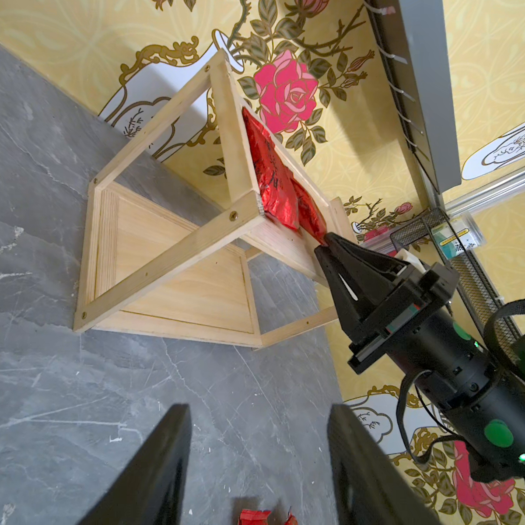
How far is it from the fingertips to the red sachet near x=274, y=177?
approx. 155 mm

